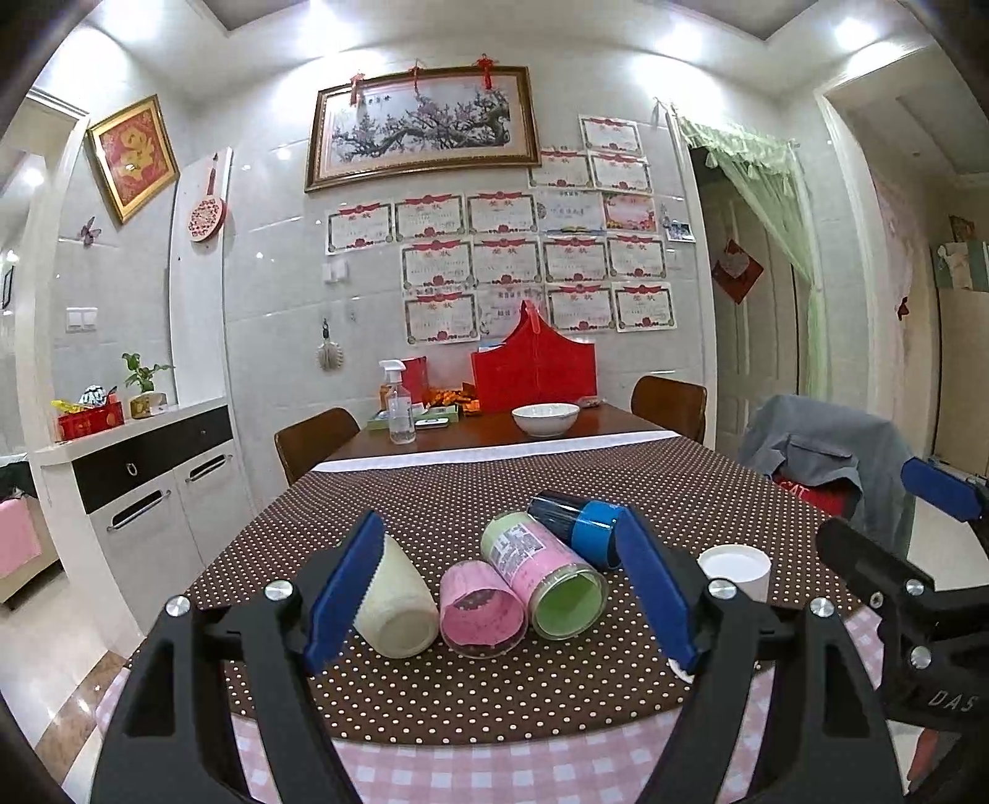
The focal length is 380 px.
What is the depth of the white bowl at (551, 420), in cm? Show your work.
Real span ≈ 14.7 cm
Edge pixels: (515, 422), (576, 419)
Apparent span = √((576 - 515)² + (422 - 419)²) = 61 px
Distance = focal length × real span / apparent span = 380 × 14.7 / 61 = 91.6 cm
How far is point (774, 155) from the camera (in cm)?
131.5
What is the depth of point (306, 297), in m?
1.350
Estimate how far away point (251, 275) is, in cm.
130.6
